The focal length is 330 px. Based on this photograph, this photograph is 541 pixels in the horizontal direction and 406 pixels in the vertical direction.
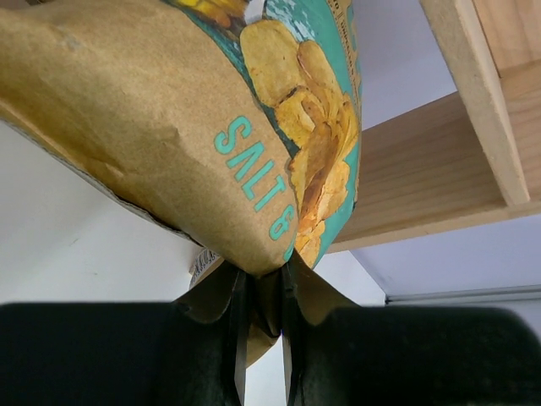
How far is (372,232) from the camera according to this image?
316 millimetres

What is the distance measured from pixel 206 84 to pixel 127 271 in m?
0.41

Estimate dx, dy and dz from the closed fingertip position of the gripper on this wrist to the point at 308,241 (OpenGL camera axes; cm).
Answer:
(1.9, 0.2, -1.0)

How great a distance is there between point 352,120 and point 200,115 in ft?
0.30

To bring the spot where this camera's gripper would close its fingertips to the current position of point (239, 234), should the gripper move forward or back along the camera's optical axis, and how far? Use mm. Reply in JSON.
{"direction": "back", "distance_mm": 58}

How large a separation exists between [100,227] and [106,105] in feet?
1.32

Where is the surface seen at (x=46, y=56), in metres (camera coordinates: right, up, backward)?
(-0.044, 0.029, -0.064)

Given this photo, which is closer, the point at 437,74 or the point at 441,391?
the point at 441,391

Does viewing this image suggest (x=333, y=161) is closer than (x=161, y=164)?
No

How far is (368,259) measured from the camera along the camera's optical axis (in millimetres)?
910

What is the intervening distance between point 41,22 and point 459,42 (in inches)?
7.75

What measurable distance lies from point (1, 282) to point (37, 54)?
1.228 feet

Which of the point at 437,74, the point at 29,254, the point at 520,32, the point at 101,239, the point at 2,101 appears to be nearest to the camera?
the point at 2,101

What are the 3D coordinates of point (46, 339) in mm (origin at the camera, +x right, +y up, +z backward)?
(-22, -13, -32)

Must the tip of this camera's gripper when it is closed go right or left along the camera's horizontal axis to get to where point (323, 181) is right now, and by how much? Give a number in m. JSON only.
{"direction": "right", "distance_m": 0.024}

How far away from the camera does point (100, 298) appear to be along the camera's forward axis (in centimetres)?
40.2

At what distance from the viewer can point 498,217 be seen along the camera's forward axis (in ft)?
0.83

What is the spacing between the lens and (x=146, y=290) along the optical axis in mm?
448

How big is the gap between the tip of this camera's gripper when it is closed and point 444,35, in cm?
15.2

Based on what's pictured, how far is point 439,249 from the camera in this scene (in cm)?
79.9

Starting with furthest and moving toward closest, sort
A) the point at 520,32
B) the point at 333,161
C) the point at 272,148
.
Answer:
the point at 520,32 → the point at 333,161 → the point at 272,148

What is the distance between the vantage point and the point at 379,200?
1.110ft

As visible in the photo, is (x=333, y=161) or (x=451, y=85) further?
(x=451, y=85)

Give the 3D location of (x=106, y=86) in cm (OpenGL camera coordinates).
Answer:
(-3.4, 2.5, -6.8)

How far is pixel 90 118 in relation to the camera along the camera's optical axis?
70 mm

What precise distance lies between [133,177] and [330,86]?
0.08m

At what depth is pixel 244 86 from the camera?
0.09m
